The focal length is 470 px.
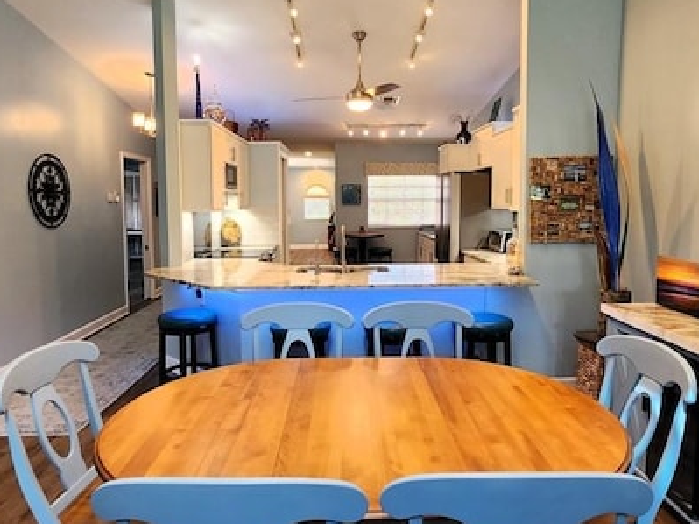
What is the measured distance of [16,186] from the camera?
4.12m

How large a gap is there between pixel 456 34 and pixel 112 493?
4563 millimetres

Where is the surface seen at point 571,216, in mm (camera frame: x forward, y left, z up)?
(3360, -1656, 350)

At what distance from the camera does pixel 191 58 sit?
500 cm

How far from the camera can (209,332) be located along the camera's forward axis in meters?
3.43

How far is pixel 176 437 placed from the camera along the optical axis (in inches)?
55.4

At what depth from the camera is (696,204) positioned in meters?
2.61

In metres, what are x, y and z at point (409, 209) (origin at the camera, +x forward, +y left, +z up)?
(9.88, -1.31, 1.17)

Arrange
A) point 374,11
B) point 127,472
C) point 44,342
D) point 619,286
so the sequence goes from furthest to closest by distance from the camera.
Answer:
point 44,342
point 374,11
point 619,286
point 127,472

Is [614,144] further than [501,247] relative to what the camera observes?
No

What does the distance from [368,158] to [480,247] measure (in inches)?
172

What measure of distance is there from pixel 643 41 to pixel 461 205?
2.99m

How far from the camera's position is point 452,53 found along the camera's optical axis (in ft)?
15.8

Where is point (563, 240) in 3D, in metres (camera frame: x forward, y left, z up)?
(3.38, -1.60, 0.17)

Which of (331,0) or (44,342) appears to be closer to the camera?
(331,0)

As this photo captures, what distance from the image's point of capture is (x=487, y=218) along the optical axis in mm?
6013

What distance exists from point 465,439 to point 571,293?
248 centimetres

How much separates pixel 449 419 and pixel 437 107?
245 inches

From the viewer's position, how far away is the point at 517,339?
3466 mm

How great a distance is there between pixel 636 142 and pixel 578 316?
1315mm

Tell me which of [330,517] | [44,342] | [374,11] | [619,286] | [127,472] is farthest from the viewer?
[44,342]

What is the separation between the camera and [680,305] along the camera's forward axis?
8.06ft

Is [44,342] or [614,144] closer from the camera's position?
[614,144]
